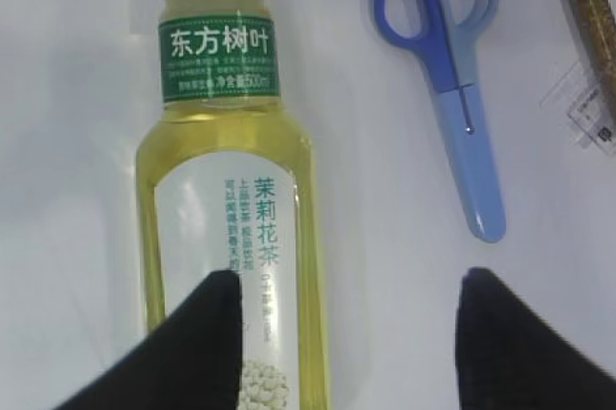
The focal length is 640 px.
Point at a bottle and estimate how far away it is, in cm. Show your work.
Position in the image: (224, 165)
Edge pixels: (140, 211), (315, 198)
Size in pixels = √((315 − 140)² + (211 − 198)²) = 175 px
Real size ≈ 5.6 cm
Distance from the camera = focal length × real size ÷ size in pixels = 640 × 5.6 ÷ 175 = 20.5 cm
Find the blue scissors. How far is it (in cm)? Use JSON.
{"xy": [445, 42], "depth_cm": 26.9}
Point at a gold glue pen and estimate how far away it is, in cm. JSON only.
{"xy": [614, 68], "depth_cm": 27.7}
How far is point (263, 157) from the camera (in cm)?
20.5
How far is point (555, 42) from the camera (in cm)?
28.4
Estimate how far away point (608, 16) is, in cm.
27.6
